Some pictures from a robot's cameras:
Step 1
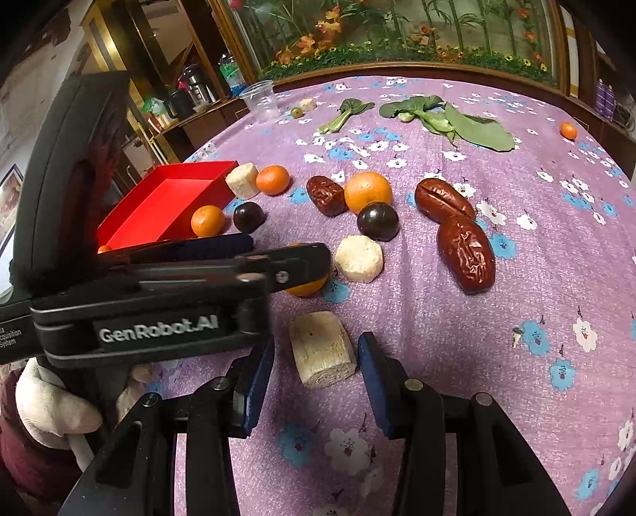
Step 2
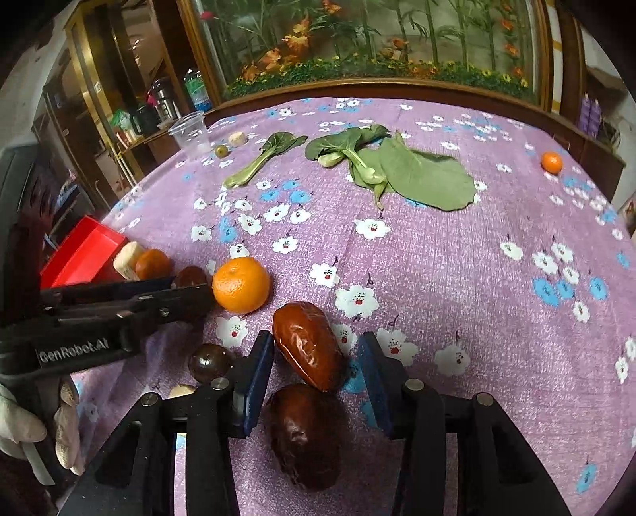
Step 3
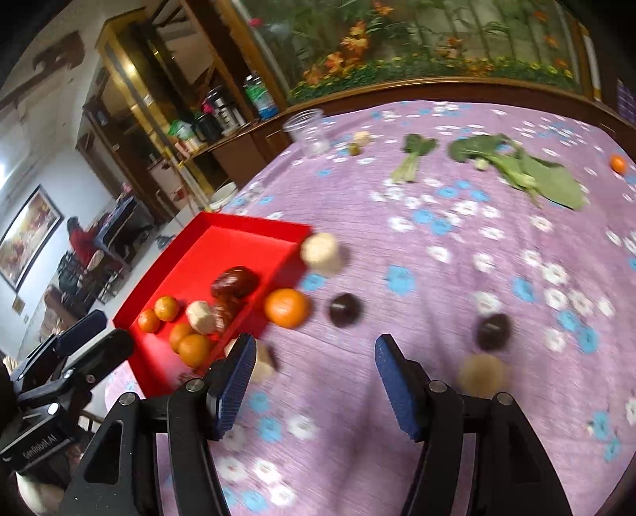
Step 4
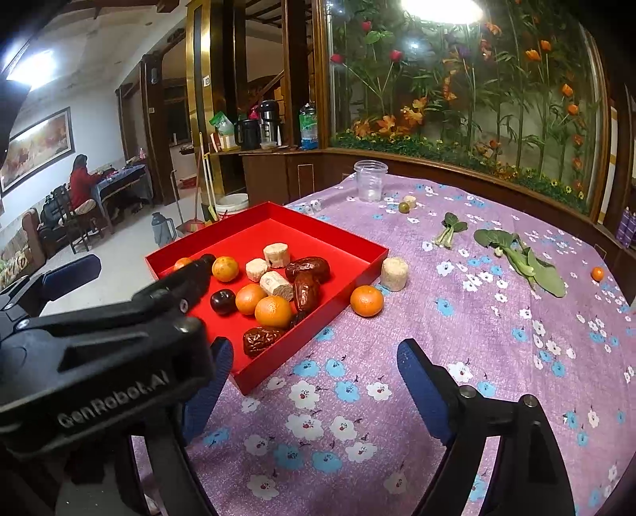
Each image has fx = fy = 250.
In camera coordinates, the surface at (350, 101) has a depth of 48.8 inches.
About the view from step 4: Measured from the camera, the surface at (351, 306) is 9.9 inches away.
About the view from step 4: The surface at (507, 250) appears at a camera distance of 13.1 inches.
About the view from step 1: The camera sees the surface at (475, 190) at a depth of 6.7 inches.
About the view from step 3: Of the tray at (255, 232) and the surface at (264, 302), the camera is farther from the tray at (255, 232).
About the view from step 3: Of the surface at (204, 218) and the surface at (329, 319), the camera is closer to the surface at (329, 319).
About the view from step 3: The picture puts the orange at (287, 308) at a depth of 7.6 inches.
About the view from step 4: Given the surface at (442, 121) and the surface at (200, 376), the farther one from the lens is the surface at (442, 121).
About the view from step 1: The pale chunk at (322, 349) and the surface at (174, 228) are 7.5 inches apart.
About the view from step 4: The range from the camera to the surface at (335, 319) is 9.9 inches.
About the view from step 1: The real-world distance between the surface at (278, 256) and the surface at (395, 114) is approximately 13.1 inches.
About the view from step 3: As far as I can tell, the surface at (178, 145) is 62.6 inches from the camera.
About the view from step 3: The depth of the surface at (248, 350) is 4.1 inches.
